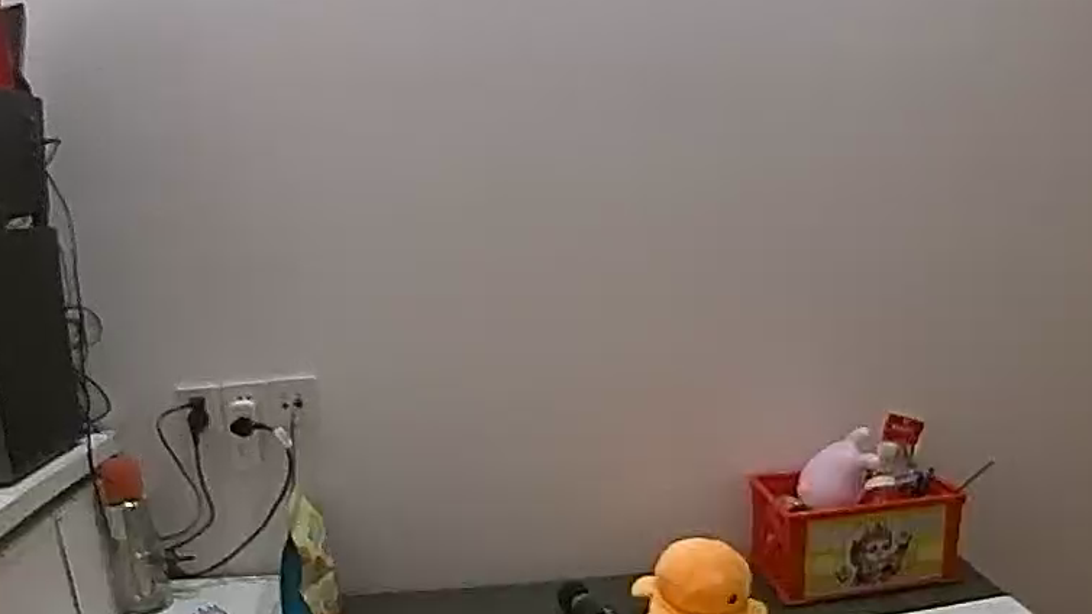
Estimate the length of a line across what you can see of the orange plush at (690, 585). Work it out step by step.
True size ≈ 18.9 cm
Edge pixels: (630, 591), (754, 579)
Size in the image = √((754 - 630)² + (591 - 579)²) = 125 px
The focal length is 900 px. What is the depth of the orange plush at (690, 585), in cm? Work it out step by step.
Distance = focal length × true size / size in the image = 900 × 18.9 / 125 = 136.1 cm
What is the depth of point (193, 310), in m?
1.389
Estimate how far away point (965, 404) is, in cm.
152.1
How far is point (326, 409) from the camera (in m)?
1.440
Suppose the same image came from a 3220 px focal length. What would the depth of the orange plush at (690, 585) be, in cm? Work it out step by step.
Distance = focal length × true size / size in the image = 3220 × 18.9 / 125 = 486.9 cm
